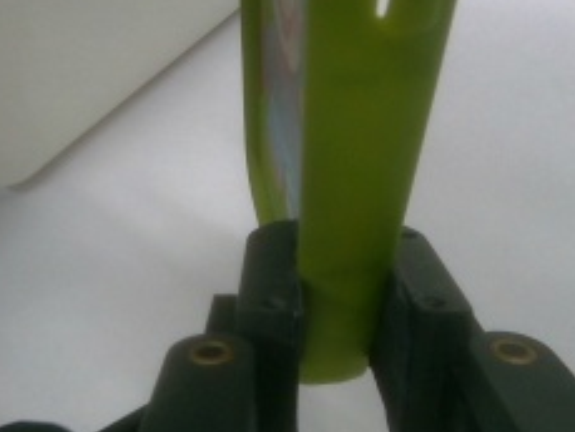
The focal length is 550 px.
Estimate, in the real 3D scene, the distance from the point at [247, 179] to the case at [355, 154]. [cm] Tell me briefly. Taking depth into account, the point at [247, 179] and the case at [355, 154] are 14.9 cm apart.
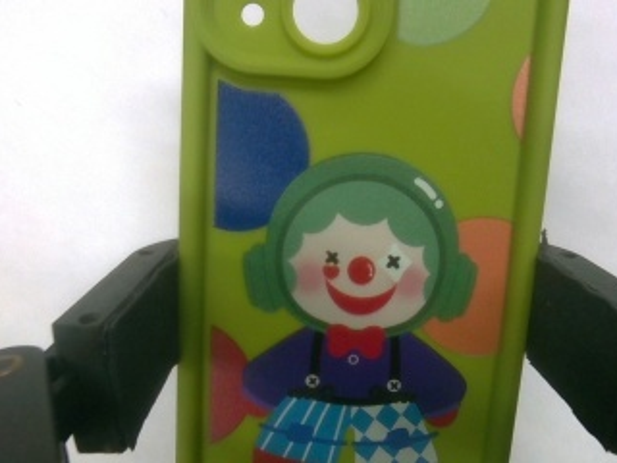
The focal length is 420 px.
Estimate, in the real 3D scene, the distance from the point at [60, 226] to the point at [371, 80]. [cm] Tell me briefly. Taking depth into account, the point at [60, 226] and the point at [371, 80] are 14.1 cm apart.
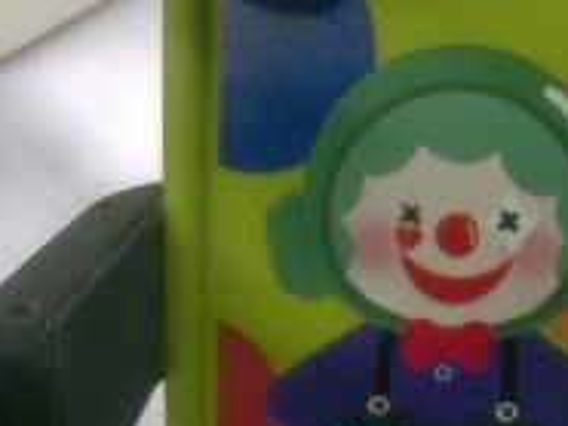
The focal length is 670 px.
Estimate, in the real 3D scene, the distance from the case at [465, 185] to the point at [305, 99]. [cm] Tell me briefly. Taking depth into account, the case at [465, 185] and the point at [305, 99] are 2.1 cm apart.
